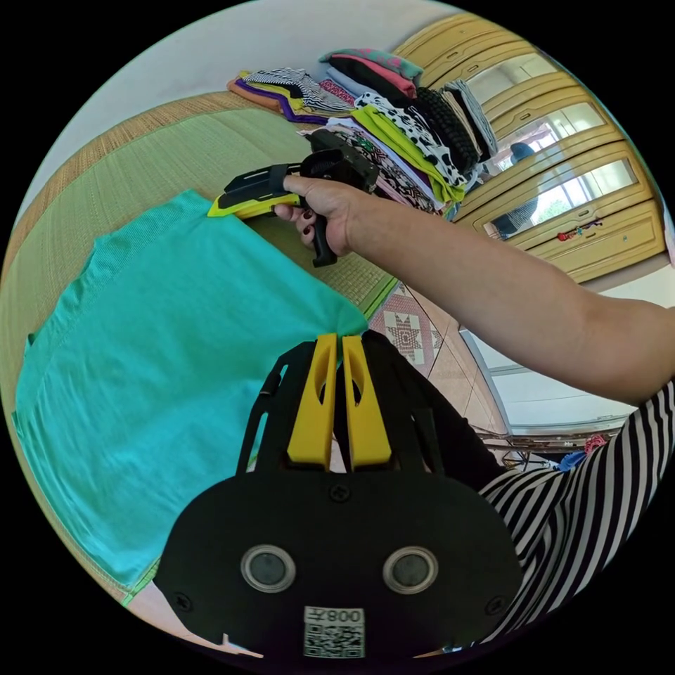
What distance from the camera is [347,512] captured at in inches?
1.68

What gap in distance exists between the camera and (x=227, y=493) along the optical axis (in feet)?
0.142

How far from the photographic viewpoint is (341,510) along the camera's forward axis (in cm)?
4.3

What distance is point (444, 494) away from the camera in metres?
0.044

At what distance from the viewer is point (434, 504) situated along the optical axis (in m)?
0.042

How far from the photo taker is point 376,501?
0.147 ft

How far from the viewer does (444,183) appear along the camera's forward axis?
2.020ft

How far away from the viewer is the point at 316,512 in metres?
0.043

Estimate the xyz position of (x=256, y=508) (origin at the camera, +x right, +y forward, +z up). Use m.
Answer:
(-0.024, 0.042, -0.047)

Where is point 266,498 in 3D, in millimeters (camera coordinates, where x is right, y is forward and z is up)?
(-21, 45, -45)

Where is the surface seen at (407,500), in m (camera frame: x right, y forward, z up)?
(0.019, 0.044, -0.045)

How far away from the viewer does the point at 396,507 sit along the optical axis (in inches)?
1.69
